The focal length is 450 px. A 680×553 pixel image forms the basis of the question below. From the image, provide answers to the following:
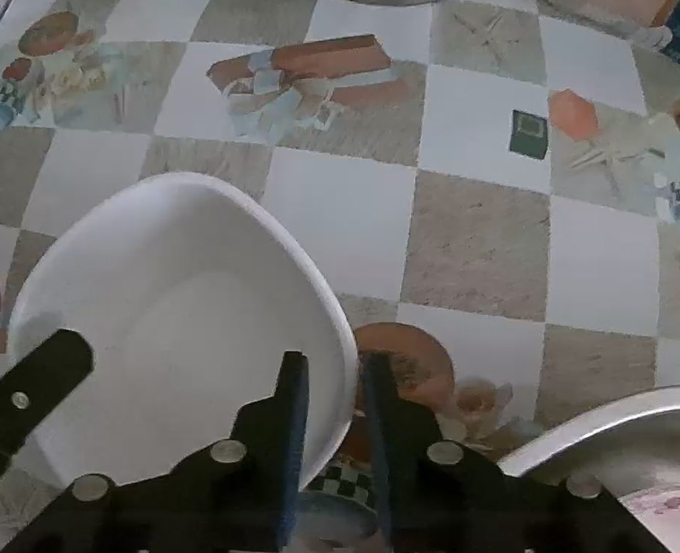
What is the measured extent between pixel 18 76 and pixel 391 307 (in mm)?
275

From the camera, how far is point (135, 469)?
5.62 inches

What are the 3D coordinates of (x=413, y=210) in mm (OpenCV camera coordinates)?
(33, -29, 197)

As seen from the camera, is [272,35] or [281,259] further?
[272,35]

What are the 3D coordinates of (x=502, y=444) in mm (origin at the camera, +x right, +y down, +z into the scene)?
(69, 72, 175)

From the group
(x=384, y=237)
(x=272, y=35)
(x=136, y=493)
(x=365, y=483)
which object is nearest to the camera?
(x=136, y=493)

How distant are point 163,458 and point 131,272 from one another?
74mm

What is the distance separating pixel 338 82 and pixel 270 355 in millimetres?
136

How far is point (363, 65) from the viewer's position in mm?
214

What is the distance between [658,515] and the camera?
0.413 feet

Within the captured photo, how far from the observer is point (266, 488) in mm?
75

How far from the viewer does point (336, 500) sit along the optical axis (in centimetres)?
17.3

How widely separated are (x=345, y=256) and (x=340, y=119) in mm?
68

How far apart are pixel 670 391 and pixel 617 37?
0.221m

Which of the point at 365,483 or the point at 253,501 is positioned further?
the point at 365,483

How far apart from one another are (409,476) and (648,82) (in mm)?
268

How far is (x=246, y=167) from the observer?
0.666ft

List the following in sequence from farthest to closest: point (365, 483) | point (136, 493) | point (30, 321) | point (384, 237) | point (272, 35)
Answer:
point (272, 35)
point (384, 237)
point (365, 483)
point (30, 321)
point (136, 493)

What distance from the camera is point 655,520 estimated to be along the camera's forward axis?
5.01 inches

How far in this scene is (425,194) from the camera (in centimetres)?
19.8

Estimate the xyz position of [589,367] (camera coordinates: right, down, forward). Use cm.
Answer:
(11.3, 4.3, 18.1)

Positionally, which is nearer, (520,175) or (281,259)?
(281,259)

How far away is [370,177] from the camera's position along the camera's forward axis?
20.1 cm
